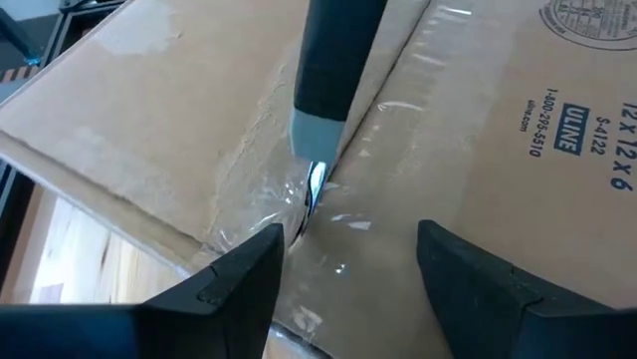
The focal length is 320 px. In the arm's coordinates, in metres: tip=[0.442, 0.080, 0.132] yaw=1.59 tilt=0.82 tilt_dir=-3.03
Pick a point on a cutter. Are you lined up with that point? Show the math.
Cutter: at (333, 69)
Spot straight below the gripper: (351, 240)
Offset right in the picture ≈ -0.002 m
Offset up in the picture ≈ 0.026 m
Picture right, in the arm's axes = (cos(yaw), sin(yaw)) = (cos(1.59), sin(1.59)) = (-0.019, 1.000)
Picture up, in the arm's axes = (-sin(yaw), cos(yaw)) = (-1.000, -0.019)
Move = offset right · picture right + offset up · picture up = -0.002 · (-0.019, 1.000) + 0.026 · (-1.000, -0.019) = (-0.026, -0.002) m
Target = tip + move = (0.442, 0.080) + (-0.026, -0.002) = (0.416, 0.078) m
Length of the move = √((-0.026)² + (-0.002)²) = 0.026 m
Lined up (within 0.02 m)? 0.026 ≥ 0.02, so no
